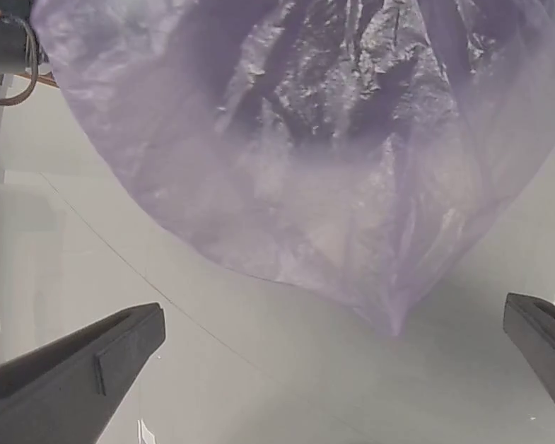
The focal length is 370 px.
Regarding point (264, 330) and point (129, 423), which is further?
point (129, 423)

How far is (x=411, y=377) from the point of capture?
0.35 m

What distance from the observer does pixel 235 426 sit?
562 mm

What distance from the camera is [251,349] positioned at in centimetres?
52.4

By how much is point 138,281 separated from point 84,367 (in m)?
0.73

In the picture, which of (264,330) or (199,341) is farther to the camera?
(199,341)

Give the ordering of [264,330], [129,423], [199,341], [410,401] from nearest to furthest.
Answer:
[410,401] < [264,330] < [199,341] < [129,423]

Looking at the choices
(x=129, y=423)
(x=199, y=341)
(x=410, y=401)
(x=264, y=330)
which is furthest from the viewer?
(x=129, y=423)

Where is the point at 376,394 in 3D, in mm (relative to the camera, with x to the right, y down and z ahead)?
(100, 191, 383)

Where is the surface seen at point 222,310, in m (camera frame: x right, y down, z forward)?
(-0.083, 0.133, 0.563)

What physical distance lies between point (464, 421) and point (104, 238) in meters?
0.81

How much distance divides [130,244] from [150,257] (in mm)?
85

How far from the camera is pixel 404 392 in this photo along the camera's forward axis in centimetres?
36.0

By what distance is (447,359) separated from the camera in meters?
0.33

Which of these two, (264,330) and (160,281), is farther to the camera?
(160,281)

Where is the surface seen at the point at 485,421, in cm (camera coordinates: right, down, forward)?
(18.4, 19.8, 30.1)

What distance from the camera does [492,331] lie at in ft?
0.97

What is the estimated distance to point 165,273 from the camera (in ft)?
2.23

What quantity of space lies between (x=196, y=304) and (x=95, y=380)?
0.56 m

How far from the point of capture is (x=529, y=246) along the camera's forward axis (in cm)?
27.2

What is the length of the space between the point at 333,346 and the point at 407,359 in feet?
0.30

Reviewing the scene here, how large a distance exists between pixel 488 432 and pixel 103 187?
0.86 meters

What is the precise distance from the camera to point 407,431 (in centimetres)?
35.8
